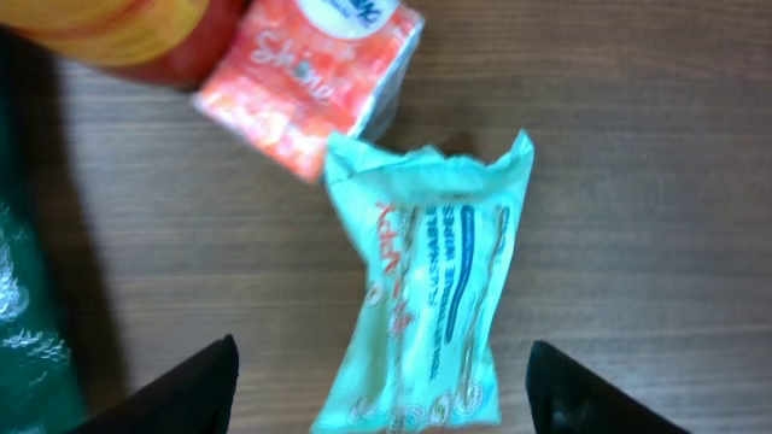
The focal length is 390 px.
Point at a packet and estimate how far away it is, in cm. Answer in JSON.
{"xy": [304, 83], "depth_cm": 13.9}
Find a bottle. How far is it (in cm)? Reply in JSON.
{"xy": [157, 41], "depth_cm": 11.0}
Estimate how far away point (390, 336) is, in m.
0.13
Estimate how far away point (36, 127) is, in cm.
15.8
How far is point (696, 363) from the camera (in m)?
0.20
